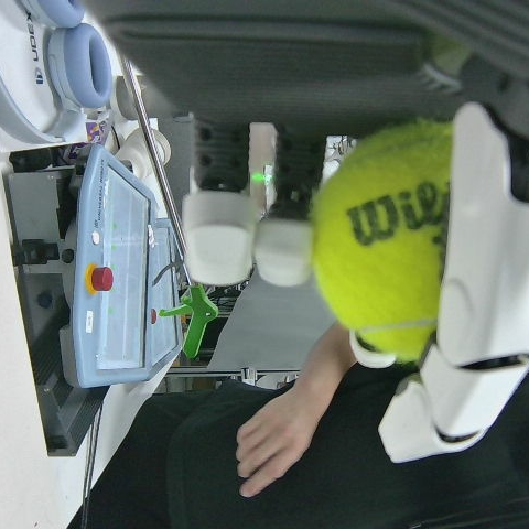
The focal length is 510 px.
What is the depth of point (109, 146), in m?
0.89
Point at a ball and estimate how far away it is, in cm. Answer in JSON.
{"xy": [381, 209], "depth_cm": 10.8}
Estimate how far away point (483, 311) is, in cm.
8.7
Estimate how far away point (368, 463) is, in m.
0.86
